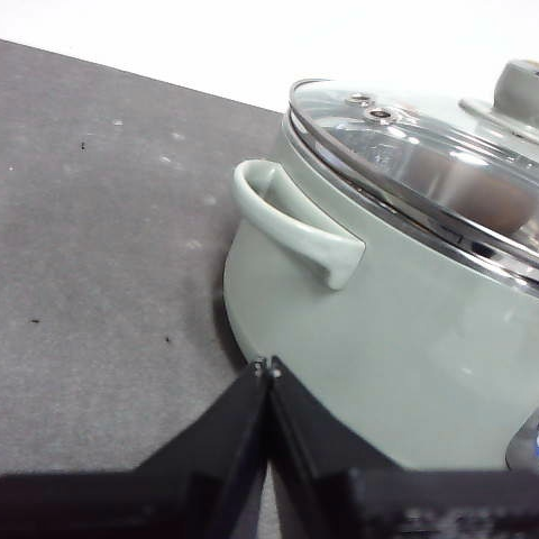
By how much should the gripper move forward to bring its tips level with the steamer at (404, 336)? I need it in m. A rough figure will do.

0.07 m

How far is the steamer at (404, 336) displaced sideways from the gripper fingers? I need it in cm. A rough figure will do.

Right by 6 cm

